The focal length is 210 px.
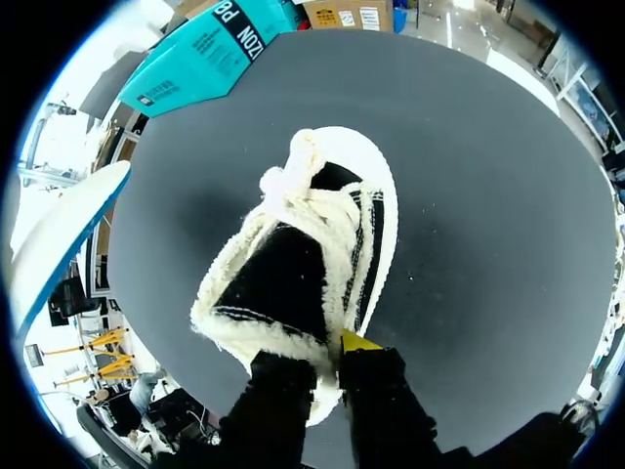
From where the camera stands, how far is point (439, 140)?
16.8cm

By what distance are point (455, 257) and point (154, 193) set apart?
0.451m

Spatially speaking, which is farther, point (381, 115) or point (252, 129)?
point (252, 129)

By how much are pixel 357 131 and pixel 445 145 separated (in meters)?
0.095

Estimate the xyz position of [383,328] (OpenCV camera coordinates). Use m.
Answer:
(0.053, 0.074, 0.173)

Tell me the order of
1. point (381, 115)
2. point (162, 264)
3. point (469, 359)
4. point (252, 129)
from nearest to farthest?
point (469, 359) < point (381, 115) < point (252, 129) < point (162, 264)

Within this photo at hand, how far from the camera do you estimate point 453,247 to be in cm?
16.2

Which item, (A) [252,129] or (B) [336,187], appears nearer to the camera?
(B) [336,187]

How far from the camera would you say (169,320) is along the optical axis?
239 millimetres

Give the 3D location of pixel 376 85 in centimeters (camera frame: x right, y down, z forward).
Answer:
(6.2, -19.8, 18.6)

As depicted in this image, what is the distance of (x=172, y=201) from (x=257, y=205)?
171 millimetres

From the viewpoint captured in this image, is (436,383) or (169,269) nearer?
(436,383)

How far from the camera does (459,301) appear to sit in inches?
6.22

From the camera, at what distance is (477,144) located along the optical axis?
158 mm

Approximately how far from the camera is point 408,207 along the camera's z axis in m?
0.174

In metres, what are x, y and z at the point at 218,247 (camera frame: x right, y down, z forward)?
(-0.125, -0.001, 0.218)

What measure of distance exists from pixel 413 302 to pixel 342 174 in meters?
0.130

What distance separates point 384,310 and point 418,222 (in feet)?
0.279

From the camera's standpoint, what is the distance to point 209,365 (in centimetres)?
21.7

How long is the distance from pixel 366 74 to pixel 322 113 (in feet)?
0.293

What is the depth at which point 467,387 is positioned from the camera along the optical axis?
5.72 inches

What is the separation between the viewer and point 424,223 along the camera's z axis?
6.69 inches

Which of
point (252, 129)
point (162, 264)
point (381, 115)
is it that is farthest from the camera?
point (162, 264)
